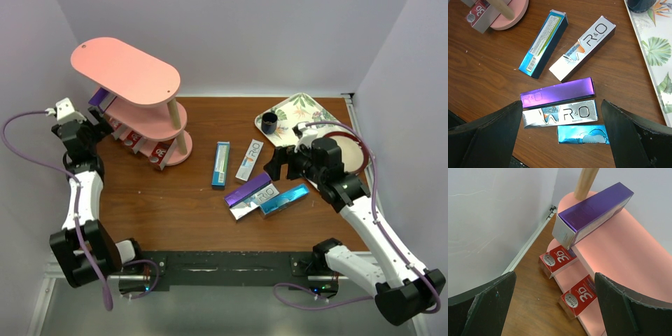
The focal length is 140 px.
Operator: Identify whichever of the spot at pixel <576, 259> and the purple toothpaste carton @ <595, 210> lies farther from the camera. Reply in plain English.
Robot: Checking the spot at pixel <576, 259> against the purple toothpaste carton @ <595, 210>, the farther from the camera turns out to be the spot at pixel <576, 259>.
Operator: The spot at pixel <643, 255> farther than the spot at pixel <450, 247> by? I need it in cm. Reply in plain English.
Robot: The spot at pixel <643, 255> sits deeper in the scene than the spot at pixel <450, 247>, by 6.2 cm.
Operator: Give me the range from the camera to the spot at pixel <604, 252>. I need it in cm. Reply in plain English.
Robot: The distance between the lens and the spot at pixel <604, 252> is 23.8 cm.
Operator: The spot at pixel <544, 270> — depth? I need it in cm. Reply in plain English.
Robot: Measured from the camera, the spot at pixel <544, 270> is 36.4 cm away.
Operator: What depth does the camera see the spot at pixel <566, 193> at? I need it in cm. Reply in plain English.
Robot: From where the picture was taken, the spot at pixel <566, 193> is about 50.0 cm away.
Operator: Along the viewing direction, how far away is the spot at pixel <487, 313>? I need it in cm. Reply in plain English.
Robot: The spot at pixel <487, 313> is at a depth of 9.2 cm.
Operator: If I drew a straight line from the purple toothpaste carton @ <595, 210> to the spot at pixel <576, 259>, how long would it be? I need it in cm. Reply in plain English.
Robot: From the purple toothpaste carton @ <595, 210> to the spot at pixel <576, 259> it is 19.1 cm.
